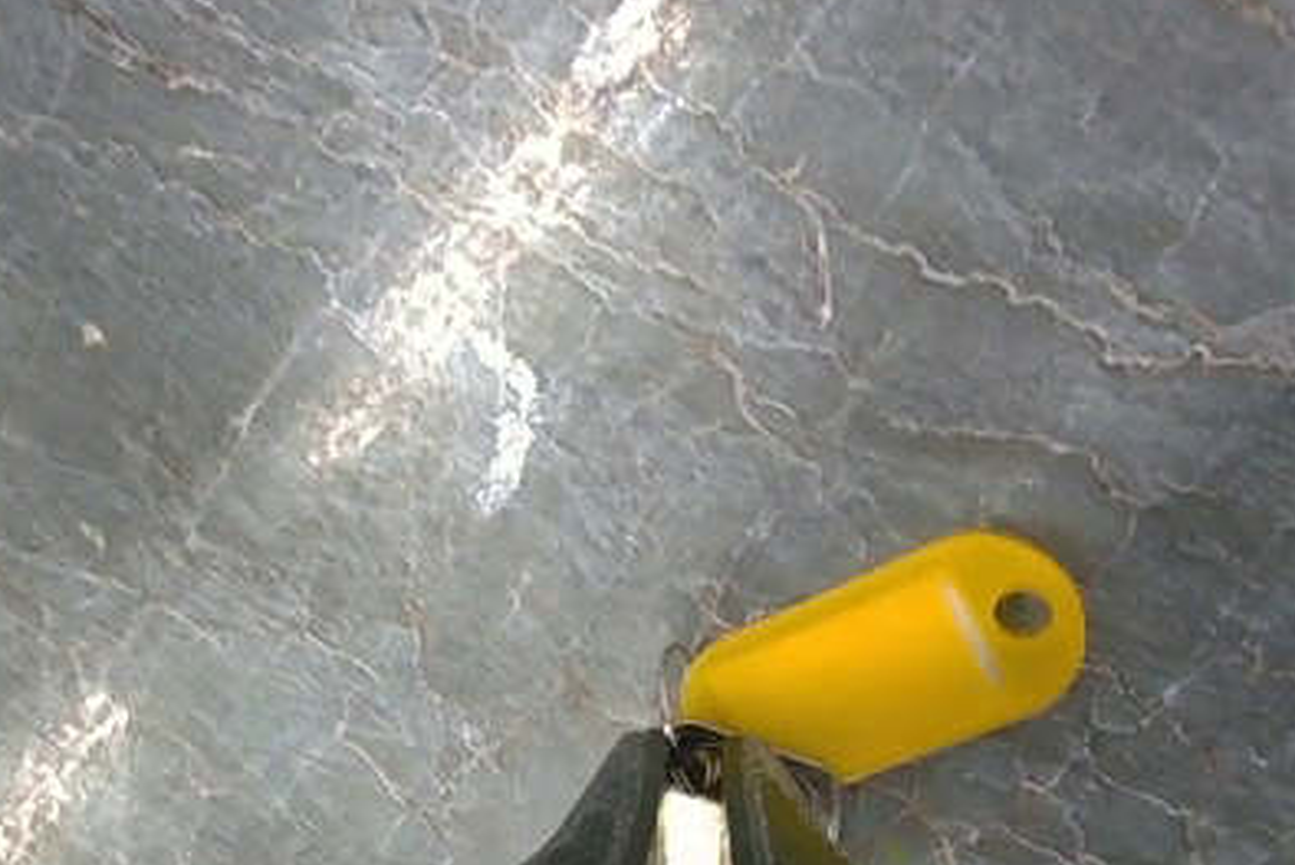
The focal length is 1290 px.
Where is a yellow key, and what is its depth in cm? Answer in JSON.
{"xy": [954, 639], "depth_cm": 13.9}
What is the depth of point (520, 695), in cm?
16.0
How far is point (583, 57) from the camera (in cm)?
13.9
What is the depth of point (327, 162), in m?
0.148
